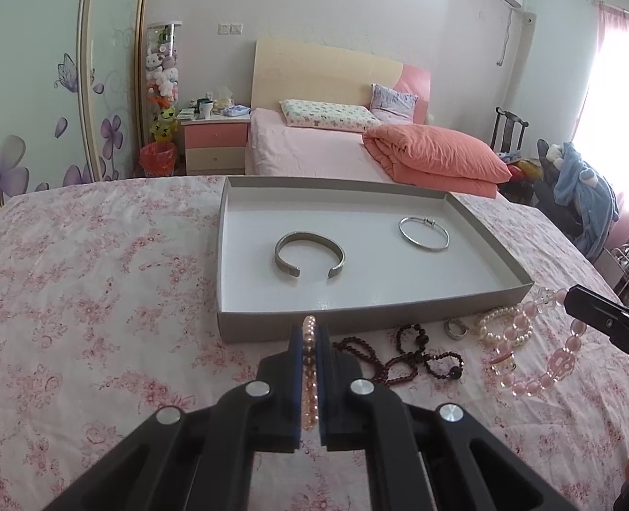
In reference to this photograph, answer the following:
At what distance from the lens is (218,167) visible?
1861 mm

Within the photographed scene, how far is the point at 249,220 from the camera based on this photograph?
12.36 inches

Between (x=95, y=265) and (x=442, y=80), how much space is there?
2.836m

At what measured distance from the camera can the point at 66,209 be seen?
28.6 centimetres

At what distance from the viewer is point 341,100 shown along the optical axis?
6.584 ft

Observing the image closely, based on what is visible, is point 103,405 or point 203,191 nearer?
point 103,405

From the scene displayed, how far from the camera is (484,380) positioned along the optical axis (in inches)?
7.67

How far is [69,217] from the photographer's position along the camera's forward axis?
0.275m

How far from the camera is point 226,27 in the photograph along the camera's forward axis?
1508 millimetres

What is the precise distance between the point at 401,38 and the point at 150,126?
209.1 cm

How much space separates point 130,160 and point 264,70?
3.784ft

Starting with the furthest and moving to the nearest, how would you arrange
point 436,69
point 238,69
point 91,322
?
point 436,69 → point 238,69 → point 91,322

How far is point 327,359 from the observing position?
9.2cm

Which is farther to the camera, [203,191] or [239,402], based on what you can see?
[203,191]

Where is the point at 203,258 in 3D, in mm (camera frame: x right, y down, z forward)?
(-105, 2, 258)

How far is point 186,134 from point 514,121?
2721mm

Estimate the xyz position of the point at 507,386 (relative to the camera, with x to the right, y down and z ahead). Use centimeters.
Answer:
(16.8, 11.2, 18.9)

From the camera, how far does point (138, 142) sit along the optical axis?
1767 millimetres

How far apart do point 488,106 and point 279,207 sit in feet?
10.270

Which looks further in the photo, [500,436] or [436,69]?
[436,69]

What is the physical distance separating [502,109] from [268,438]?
3.510 m

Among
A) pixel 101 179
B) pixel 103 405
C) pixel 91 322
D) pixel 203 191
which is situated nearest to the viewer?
pixel 103 405

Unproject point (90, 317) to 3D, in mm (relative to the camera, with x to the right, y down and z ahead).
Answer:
(-184, 50, 181)
